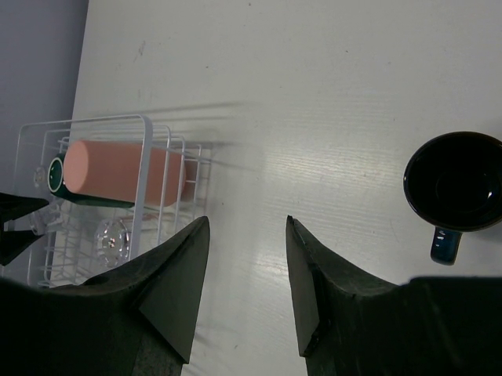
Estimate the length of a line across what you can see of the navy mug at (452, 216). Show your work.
Physical span ≈ 8.6 cm
Endpoints: (452, 133), (452, 263)
Span in the image = 263 - 133 = 130 px
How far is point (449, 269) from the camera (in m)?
0.254
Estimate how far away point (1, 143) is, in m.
0.641
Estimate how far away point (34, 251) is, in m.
0.708
